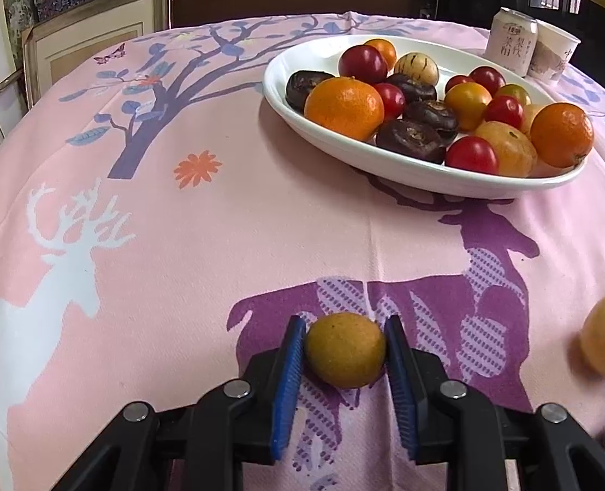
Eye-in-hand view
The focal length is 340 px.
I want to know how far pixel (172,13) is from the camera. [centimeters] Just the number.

84.5

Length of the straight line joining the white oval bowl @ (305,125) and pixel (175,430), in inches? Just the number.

5.9

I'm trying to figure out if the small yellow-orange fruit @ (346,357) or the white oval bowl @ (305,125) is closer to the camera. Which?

small yellow-orange fruit

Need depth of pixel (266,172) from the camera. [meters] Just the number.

0.199

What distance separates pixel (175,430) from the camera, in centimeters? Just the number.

7.1

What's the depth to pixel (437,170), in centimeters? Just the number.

14.2

